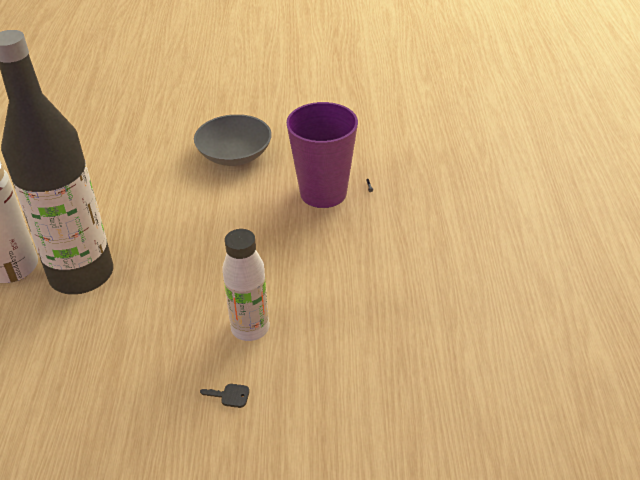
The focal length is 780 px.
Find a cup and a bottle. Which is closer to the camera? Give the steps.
Cup: pixel (322, 158), depth: about 93.1 cm
Bottle: pixel (51, 178), depth: about 78.3 cm
Compare the depths: 78.3 < 93.1
Closer: bottle
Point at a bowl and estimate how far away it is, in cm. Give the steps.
Position in the image: (232, 139)
Opposite edges: (194, 140), (269, 140)
Size in the image = 269 - 194 = 75 px
Actual size: about 10.2 cm
Distance from the camera = focal length * actual size / size in the image = 780 * 10.2 / 75 = 106.1 cm
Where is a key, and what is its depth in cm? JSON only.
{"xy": [230, 395], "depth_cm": 78.1}
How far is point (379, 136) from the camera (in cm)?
111.0
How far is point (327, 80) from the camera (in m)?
1.223
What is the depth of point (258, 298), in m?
0.800
